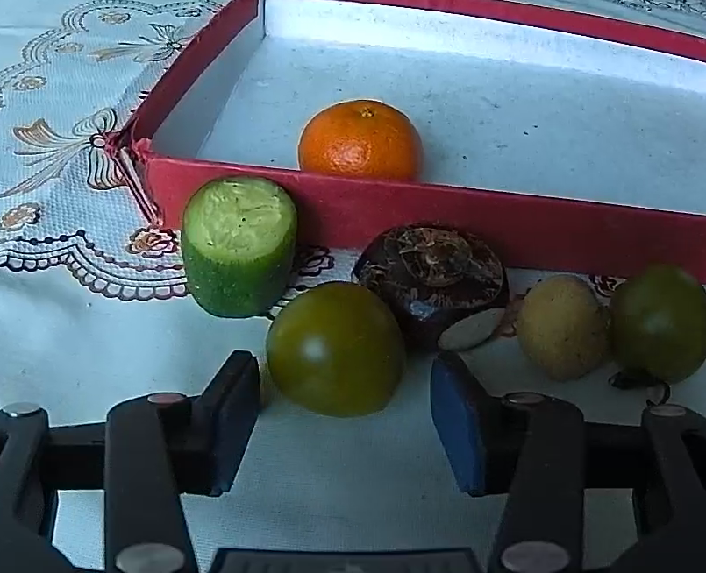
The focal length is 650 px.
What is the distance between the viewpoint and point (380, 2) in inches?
13.20

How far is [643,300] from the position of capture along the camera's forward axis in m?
0.171

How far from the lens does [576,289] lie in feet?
0.575

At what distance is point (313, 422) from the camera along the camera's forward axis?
167 millimetres

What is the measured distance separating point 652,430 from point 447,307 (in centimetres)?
8.7

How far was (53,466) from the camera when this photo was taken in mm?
90

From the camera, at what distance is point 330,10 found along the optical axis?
1.110 feet

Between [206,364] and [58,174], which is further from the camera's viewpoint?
[58,174]

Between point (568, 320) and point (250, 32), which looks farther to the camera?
point (250, 32)

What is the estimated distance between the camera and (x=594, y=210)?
0.629ft

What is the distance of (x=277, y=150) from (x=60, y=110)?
0.369 ft

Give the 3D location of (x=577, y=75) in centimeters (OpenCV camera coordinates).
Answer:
(12.7, -11.5, 33.9)

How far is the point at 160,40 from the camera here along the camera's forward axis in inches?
13.65

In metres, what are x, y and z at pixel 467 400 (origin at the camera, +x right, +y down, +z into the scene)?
(0.020, 0.020, 0.112)

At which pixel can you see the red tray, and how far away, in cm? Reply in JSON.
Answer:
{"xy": [528, 227], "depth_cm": 19.9}

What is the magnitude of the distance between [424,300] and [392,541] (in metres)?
0.064

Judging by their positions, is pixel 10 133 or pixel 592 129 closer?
pixel 10 133

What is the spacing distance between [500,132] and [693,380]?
0.489 ft
